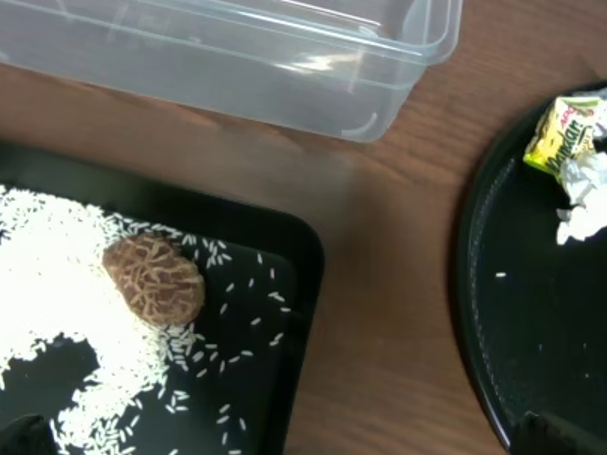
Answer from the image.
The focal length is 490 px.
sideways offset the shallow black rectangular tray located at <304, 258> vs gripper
right: 12 mm

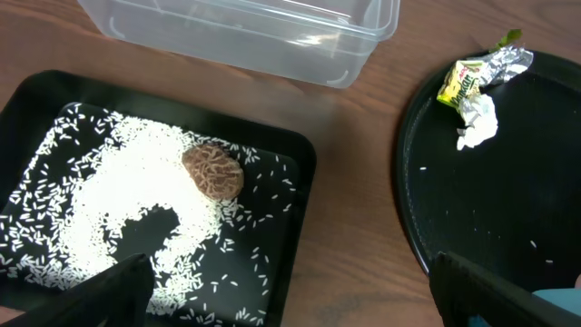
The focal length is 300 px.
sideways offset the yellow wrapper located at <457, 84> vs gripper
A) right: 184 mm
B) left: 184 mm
A

